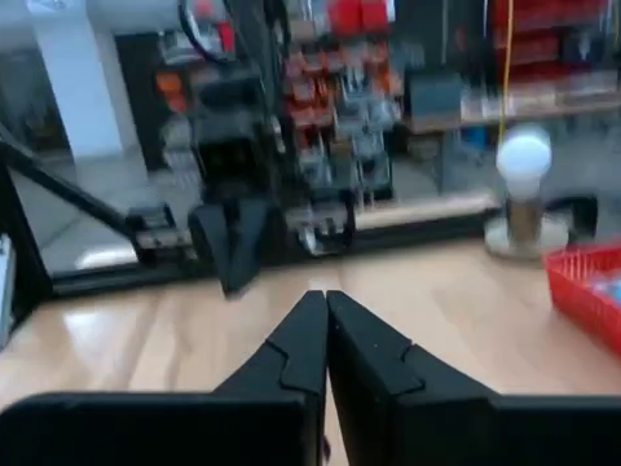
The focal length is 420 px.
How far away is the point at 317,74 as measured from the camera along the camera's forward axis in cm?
209.9

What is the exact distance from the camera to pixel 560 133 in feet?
15.00

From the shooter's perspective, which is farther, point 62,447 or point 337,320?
point 337,320

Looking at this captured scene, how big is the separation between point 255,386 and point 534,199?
556 millimetres

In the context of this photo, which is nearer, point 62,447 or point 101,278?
point 62,447

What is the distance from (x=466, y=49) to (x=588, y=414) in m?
4.24

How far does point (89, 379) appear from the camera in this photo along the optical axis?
1.335 ft

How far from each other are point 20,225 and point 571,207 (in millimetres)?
757

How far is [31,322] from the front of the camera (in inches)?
20.56

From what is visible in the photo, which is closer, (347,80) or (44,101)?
(347,80)

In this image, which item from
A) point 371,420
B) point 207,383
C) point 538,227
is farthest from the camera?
point 538,227

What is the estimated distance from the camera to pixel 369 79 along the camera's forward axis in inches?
82.27

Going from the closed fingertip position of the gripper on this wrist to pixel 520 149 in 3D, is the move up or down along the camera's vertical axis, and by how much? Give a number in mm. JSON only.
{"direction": "up", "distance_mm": 118}

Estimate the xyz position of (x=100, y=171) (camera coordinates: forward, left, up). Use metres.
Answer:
(4.154, 2.160, 0.632)

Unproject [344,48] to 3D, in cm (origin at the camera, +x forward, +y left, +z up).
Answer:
(206.1, -16.3, 90.1)

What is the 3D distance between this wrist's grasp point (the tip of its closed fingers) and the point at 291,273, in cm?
47.7

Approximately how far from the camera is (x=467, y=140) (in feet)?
12.31

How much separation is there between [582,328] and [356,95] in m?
1.85

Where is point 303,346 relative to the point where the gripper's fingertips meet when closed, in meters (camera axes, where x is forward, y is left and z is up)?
(-0.037, 0.004, -0.001)

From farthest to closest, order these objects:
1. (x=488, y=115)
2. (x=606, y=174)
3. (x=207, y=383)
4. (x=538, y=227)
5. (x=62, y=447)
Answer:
(x=606, y=174), (x=488, y=115), (x=538, y=227), (x=207, y=383), (x=62, y=447)

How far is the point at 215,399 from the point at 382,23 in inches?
90.06

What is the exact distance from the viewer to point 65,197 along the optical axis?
524mm

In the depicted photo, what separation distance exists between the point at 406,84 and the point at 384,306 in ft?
5.97

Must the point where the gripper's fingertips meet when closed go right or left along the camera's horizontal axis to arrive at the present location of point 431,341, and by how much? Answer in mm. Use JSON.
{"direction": "right", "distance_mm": 115}

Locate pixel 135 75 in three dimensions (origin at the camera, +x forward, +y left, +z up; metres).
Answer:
(3.992, 1.722, 1.542)

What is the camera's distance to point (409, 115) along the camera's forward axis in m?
2.09

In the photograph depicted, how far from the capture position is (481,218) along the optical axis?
2.132 feet
